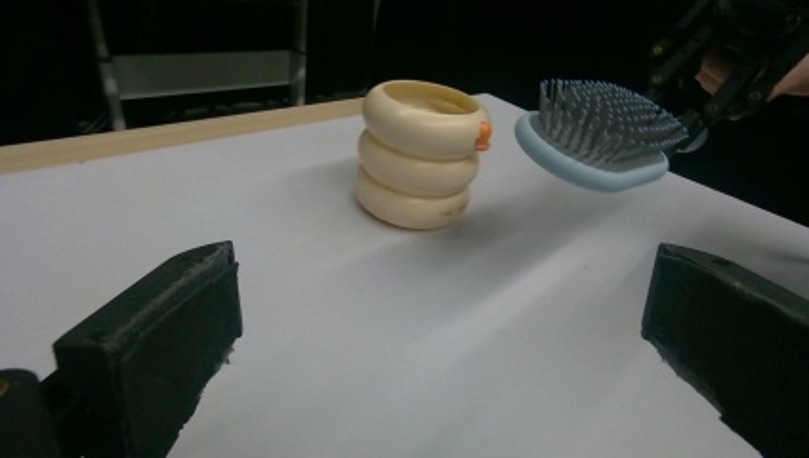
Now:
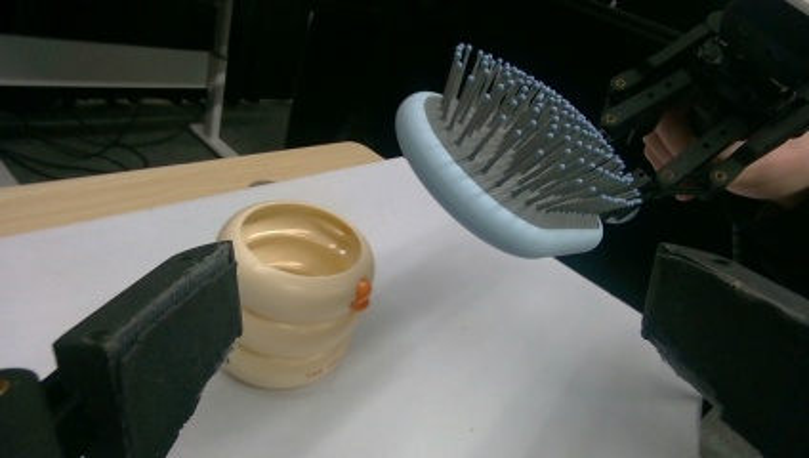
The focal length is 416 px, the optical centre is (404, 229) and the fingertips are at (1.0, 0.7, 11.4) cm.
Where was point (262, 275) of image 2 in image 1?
[404, 117]
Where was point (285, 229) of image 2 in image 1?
[416, 94]
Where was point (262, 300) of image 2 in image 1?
[402, 136]
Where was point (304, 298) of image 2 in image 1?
[438, 135]
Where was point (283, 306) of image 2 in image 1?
[420, 141]
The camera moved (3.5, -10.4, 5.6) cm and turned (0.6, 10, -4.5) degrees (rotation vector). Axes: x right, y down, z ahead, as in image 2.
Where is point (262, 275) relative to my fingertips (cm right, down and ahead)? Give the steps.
Same point in image 1: (404, 117)
Lens distortion: small
With the camera's turn undone = (404, 117) rotated by (-0.6, -10, 4.5) degrees = (340, 118)
Disparity in y = 118 - 275 = -157 px
Pixels from centre = 118 - 229 = -111 px
Depth = (focal length × move down - pixels from centre × move ahead) / disparity = (416 × (-10.4) - (-111) × 5.6) / (-157) = (-4326.4 - (-621.6)) / (-157) = -3704.8 / (-157) = 23.6 cm
Right of the camera = (x - centre x) × depth / focal length = (262 - 404) × 23.6 / 416 = -8.1 cm
Down from the camera = (y - centre y) × depth / focal length = (275 - 229) × 23.6 / 416 = 2.6 cm
From the fingertips = (right, down, depth) - fingertips = (-8.1, 2.6, 23.6) - (1.0, 0.7, 11.4) = (-9.1, 1.9, 12.2) cm
Would the fingertips close on that exact spot? no
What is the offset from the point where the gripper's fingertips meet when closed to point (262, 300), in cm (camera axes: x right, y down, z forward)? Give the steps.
Same point in image 1: (402, 136)
Lens distortion: small
With the camera's turn undone = (402, 136) rotated by (-0.6, -10, 4.5) degrees = (336, 136)
Disparity in y = 136 - 300 = -164 px
Pixels from centre = 136 - 229 = -93 px
Depth = (focal length × move down - pixels from centre × move ahead) / disparity = (416 × (-10.4) - (-93) × 5.6) / (-164) = (-4326.4 - (-520.8)) / (-164) = -3805.6 / (-164) = 23.2 cm
Right of the camera = (x - centre x) × depth / focal length = (262 - 404) × 23.2 / 416 = -7.9 cm
Down from the camera = (y - centre y) × depth / focal length = (300 - 229) × 23.2 / 416 = 4.0 cm
From the fingertips = (right, down, depth) - fingertips = (-7.9, 4.0, 23.2) - (1.0, 0.7, 11.4) = (-8.9, 3.3, 11.8) cm
Would the fingertips close on that exact spot? no
